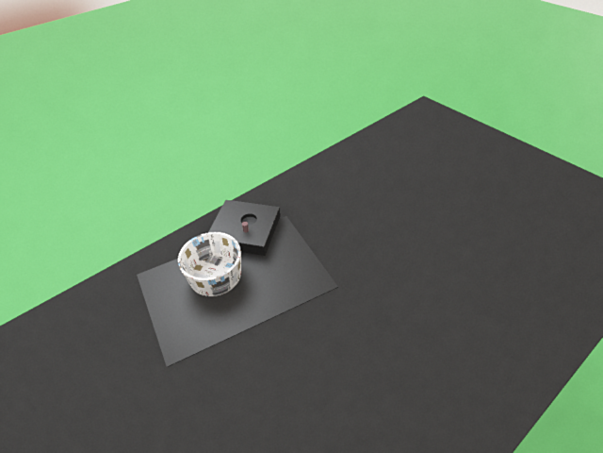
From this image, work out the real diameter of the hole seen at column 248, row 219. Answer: 1.5 inches.
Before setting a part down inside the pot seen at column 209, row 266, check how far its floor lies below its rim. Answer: 2.4 inches.
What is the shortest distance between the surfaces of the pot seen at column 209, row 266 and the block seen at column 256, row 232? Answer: 0.5 inches.
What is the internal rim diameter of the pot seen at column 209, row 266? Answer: 4.6 inches.
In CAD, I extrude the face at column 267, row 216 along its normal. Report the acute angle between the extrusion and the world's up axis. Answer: 0 degrees.
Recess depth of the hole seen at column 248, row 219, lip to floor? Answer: 0.4 inches.
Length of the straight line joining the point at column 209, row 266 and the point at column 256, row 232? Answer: 4.9 inches.
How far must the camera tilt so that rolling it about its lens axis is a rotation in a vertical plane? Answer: 46 degrees.
